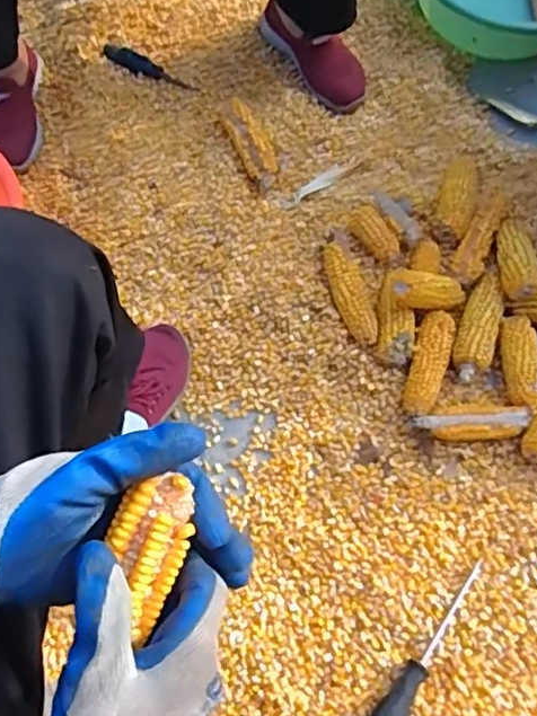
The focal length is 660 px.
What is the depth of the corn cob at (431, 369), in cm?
87.6
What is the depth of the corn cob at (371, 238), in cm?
93.0
